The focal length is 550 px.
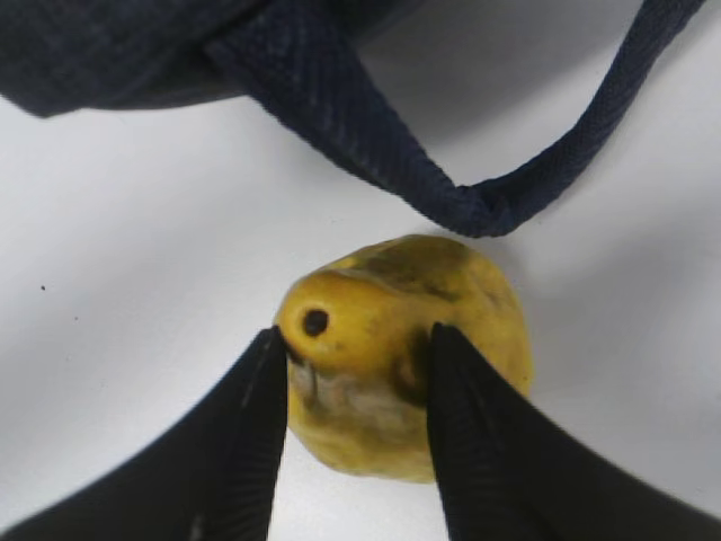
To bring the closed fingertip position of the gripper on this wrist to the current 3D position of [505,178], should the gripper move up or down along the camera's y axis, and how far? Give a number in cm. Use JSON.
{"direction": "up", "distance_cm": 4.5}

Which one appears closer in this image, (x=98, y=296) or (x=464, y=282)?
(x=464, y=282)

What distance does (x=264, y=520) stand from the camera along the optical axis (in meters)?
0.093

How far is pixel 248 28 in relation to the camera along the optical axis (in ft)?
0.260

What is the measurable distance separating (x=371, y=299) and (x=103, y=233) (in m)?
0.152

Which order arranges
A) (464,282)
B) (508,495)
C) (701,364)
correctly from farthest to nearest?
(701,364) → (464,282) → (508,495)

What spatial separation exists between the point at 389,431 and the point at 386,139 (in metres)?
0.062

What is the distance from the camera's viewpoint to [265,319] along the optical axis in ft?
0.693

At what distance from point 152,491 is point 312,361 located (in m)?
0.051

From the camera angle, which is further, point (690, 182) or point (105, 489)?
point (690, 182)

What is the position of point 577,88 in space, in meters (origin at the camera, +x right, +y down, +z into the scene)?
(0.082, -0.062, 0.212)

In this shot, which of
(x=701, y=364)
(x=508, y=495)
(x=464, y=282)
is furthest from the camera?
(x=701, y=364)

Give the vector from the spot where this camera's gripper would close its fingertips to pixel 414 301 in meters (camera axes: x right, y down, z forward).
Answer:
(0.013, -0.014, 0.003)

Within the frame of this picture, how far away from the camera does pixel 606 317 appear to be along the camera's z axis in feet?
0.643

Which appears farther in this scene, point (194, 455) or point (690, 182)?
point (690, 182)

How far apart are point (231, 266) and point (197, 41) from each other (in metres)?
0.145

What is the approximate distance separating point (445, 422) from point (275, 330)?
0.039 metres

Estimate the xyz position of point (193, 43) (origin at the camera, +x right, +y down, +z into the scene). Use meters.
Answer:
(-0.024, -0.029, 0.078)

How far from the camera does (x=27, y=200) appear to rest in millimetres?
231

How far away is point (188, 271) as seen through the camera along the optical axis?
21.8 cm

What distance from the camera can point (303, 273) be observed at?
0.696 feet

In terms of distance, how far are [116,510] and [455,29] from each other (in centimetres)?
20.7

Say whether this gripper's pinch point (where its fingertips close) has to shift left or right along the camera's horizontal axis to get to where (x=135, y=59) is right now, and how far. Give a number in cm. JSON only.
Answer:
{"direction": "left", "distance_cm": 3.1}

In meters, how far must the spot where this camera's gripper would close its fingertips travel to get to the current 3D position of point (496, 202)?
0.056

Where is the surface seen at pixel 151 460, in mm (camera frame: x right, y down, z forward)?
(-27, 27, 72)

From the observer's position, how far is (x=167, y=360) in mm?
213

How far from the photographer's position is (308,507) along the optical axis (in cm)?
19.7
